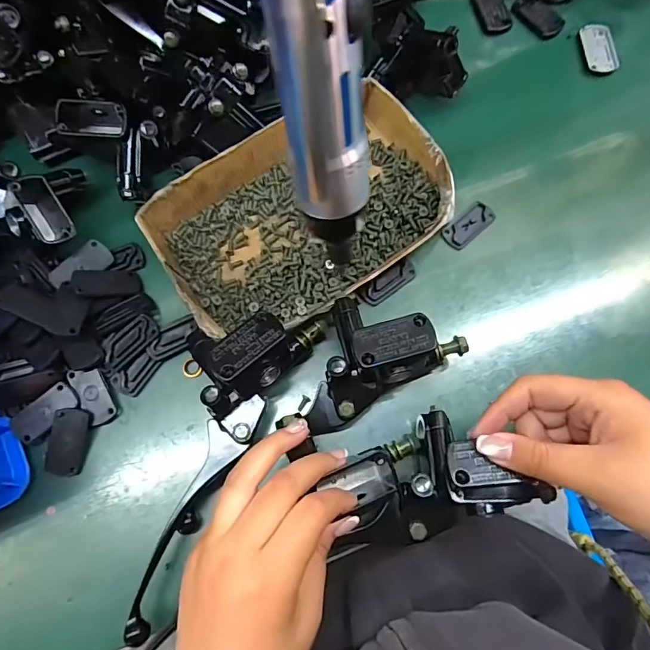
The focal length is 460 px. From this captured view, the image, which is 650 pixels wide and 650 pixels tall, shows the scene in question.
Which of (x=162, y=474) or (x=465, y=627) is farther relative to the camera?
(x=162, y=474)

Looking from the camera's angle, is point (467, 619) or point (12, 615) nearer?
point (467, 619)

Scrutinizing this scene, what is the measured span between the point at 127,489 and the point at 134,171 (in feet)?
0.794

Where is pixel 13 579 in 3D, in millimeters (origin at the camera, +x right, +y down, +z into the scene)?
(-222, 181, 322)

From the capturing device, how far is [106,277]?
0.366 metres

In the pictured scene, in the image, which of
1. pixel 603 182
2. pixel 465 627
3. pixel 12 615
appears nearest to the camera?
pixel 465 627

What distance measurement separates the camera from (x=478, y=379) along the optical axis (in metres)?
0.355

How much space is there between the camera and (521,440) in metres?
0.253

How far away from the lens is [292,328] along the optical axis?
0.329 meters

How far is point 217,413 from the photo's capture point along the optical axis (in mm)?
317

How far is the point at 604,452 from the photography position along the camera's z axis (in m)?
0.227

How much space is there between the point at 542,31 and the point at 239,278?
0.367 m

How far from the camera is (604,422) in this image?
9.46 inches

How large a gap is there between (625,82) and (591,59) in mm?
173

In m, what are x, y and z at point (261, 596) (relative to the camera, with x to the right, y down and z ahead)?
(-0.030, 0.127, 0.211)

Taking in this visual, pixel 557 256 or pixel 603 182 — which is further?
pixel 603 182

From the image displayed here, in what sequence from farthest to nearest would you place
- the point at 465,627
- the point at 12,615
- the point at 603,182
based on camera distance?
the point at 603,182 → the point at 12,615 → the point at 465,627

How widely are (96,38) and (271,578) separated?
1.279ft

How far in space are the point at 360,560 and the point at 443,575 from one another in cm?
6.0

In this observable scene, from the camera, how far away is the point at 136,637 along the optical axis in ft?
0.942

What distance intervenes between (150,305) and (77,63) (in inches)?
7.42

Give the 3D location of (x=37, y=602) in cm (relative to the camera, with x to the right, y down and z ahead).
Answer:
(-20.2, 19.5, 31.7)

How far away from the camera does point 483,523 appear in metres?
0.367
